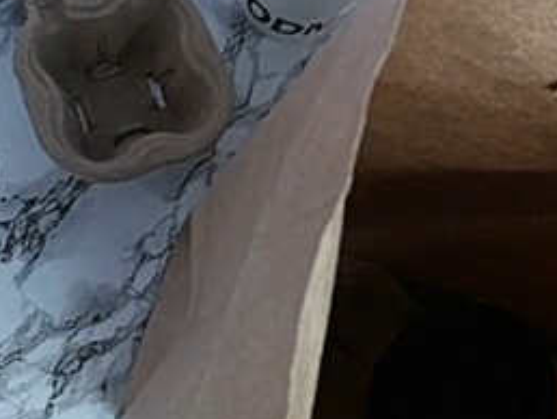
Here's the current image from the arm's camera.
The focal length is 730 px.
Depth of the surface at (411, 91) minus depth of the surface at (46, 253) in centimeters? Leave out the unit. -18.9
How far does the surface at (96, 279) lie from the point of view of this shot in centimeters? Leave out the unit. 38.2
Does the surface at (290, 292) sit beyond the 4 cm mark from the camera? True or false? True.
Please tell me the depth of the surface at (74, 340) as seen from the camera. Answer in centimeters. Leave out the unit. 37.1
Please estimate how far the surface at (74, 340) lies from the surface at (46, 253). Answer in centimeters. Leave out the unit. 4.8
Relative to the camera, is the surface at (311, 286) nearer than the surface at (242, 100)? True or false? True.
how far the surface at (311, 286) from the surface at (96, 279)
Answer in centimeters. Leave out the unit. 30.2
